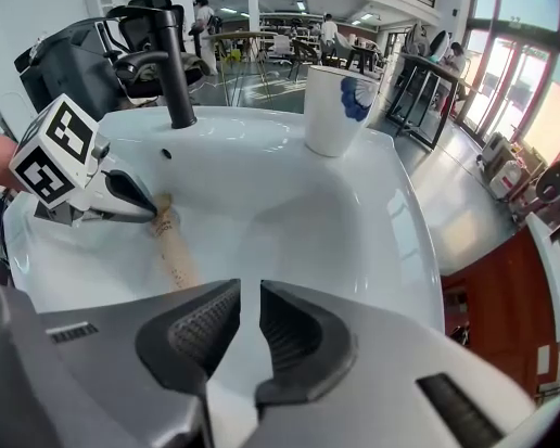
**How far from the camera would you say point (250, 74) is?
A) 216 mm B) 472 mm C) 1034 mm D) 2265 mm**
D)

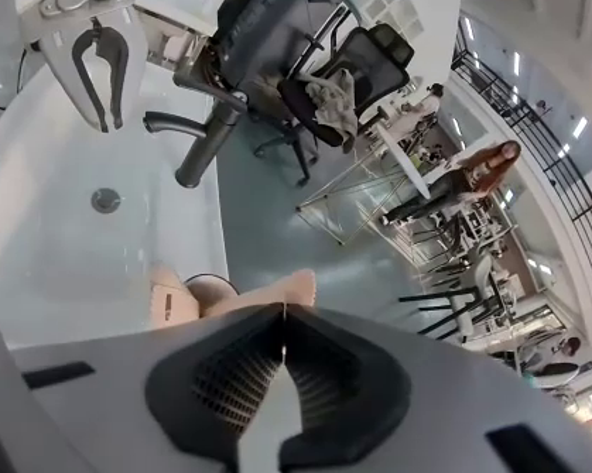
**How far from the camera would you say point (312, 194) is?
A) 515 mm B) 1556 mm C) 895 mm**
B)

